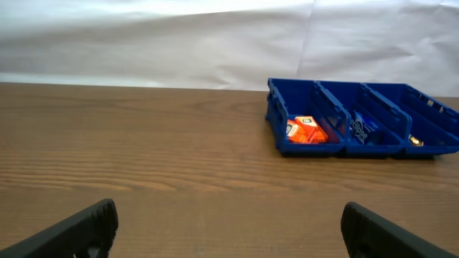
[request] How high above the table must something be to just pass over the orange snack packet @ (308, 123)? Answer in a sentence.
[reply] Measured up from the table, the highest point of the orange snack packet @ (308, 123) is at 4.2 cm.
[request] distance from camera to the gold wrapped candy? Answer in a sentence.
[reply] The distance from the camera to the gold wrapped candy is 40.7 cm.
